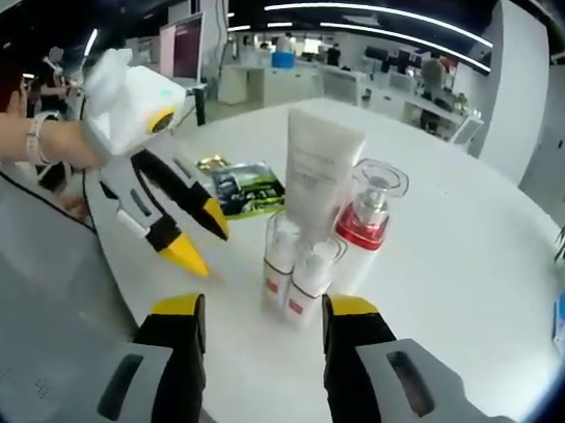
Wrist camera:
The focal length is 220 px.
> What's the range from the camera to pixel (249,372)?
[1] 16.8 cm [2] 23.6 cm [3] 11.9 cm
1
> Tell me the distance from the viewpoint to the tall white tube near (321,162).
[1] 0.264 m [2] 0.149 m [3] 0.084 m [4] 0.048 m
2
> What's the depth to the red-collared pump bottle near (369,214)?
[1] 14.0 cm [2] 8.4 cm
1
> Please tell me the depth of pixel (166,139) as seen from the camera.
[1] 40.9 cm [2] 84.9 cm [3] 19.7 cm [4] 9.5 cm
3
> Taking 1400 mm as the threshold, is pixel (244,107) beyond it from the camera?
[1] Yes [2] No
1
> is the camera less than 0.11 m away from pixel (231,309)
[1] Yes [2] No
2
